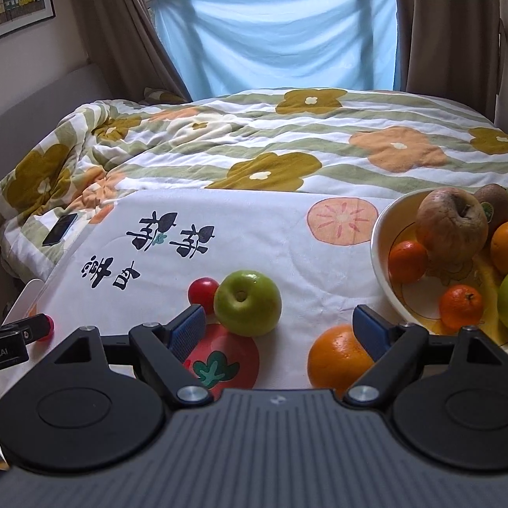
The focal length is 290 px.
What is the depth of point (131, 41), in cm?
120.3
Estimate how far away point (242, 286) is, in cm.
21.0
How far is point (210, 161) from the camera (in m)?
0.838
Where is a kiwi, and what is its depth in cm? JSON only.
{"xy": [495, 201], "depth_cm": 22.9}
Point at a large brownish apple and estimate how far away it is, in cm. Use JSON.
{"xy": [451, 223], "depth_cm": 20.6}
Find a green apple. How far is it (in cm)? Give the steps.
Position in the image: (247, 300)
Opposite edges: (213, 299), (281, 306)
Apparent size = √((281 - 213)² + (306 - 299)²) = 68 px
Actual size ≈ 5.1 cm
Distance = focal length · actual size / apparent size = 290 · 5.1 / 68 = 21.8 cm
